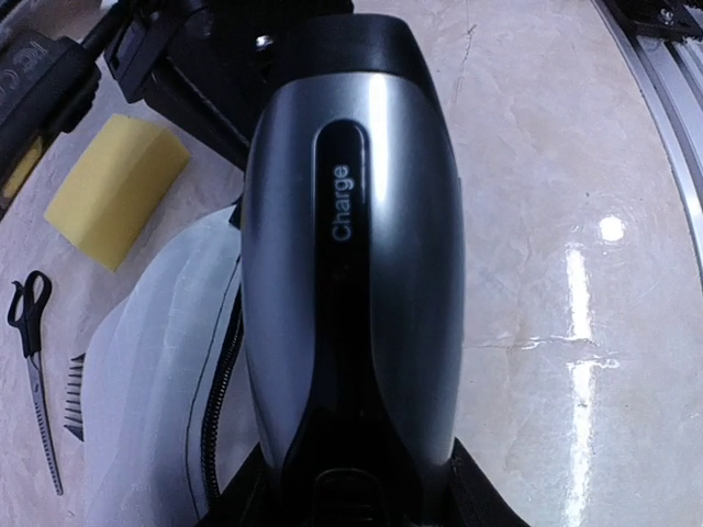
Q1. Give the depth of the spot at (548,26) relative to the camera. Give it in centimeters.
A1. Roughly 19.2 cm from the viewpoint.

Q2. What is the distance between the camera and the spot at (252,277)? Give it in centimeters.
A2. Approximately 6.0 cm.

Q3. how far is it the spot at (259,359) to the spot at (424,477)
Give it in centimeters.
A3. I get 3.6 cm.

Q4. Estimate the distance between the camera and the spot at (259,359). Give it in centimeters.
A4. 6.0 cm, roughly.

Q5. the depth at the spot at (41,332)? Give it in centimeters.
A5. Roughly 19.7 cm from the viewpoint.

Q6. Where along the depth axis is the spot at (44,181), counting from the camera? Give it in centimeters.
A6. 26.8 cm from the camera.

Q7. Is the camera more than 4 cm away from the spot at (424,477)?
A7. yes

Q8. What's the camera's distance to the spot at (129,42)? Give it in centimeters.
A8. Somewhere near 10.1 cm.

